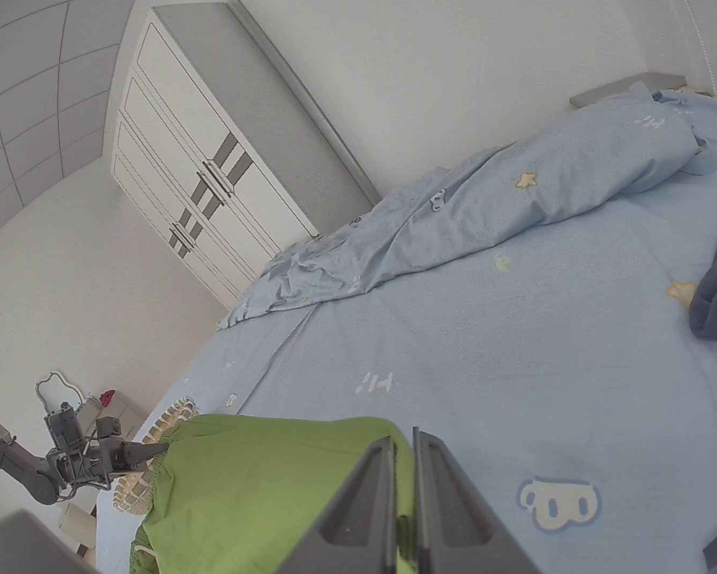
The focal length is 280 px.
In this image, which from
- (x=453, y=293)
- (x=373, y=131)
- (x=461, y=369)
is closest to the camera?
(x=461, y=369)

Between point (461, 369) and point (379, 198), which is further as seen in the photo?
point (379, 198)

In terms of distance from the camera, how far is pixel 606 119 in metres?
0.304

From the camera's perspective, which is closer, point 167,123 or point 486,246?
point 486,246

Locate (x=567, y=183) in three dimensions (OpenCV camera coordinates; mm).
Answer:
(284, -148, 305)

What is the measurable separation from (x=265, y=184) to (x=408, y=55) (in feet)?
2.986

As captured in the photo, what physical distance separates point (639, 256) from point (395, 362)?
0.984 feet

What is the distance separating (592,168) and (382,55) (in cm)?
128.5

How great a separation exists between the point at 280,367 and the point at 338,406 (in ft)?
0.747

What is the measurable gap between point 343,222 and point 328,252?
2.609ft

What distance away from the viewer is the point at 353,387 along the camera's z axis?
0.340 metres

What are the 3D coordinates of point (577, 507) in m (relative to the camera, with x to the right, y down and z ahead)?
(0.127, 0.134, 0.104)

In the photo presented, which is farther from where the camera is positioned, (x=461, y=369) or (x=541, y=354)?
(x=461, y=369)

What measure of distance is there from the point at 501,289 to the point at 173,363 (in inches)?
132.67

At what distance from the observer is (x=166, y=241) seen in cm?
209.8

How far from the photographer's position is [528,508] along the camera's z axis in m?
0.124

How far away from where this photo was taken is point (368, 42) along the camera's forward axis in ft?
3.588

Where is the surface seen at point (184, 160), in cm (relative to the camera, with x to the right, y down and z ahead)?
(-100.7, -71.7, 139.4)

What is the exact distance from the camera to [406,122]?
1285 mm

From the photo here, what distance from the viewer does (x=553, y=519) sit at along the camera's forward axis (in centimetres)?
10.9

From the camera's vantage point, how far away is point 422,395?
26.1cm

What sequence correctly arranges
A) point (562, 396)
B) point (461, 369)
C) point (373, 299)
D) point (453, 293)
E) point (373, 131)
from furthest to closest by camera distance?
point (373, 131) > point (373, 299) > point (453, 293) > point (461, 369) > point (562, 396)

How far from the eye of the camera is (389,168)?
1.502 meters
